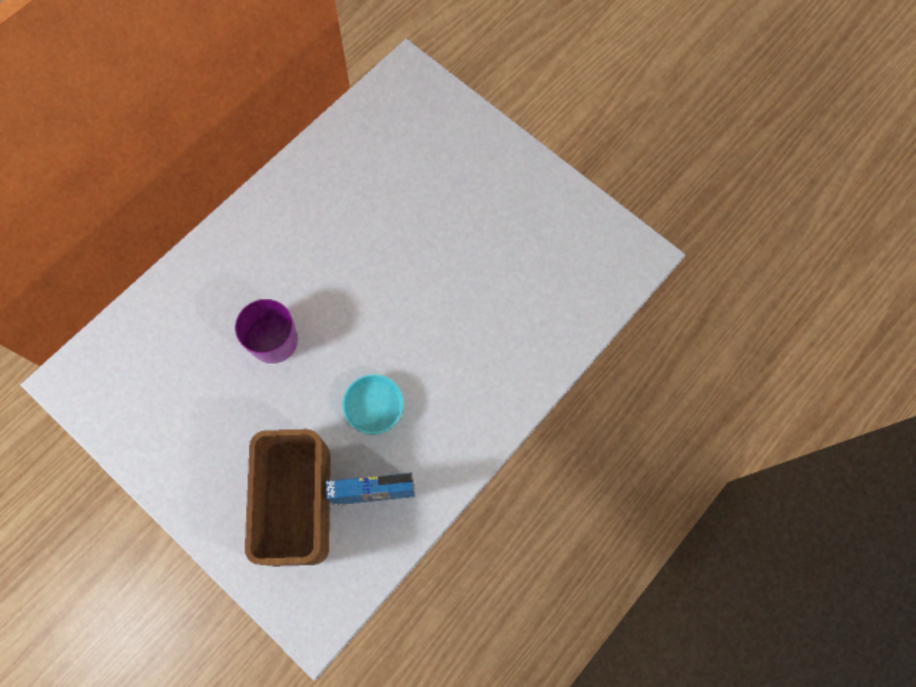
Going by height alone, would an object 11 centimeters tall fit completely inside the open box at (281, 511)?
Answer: No
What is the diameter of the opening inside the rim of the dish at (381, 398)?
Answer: Around 7 centimeters
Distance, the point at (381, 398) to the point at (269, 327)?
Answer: Around 17 centimeters
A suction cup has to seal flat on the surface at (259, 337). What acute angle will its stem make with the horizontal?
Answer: Around 89 degrees
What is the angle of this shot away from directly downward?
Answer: Around 18 degrees
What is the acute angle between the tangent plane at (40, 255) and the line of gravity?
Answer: Around 0 degrees
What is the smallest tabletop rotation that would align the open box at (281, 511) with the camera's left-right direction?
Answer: Around 88 degrees
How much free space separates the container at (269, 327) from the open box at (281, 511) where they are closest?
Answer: Around 10 centimeters
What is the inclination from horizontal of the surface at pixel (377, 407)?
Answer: Around 0 degrees
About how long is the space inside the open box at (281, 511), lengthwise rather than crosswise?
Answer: Around 13 centimeters
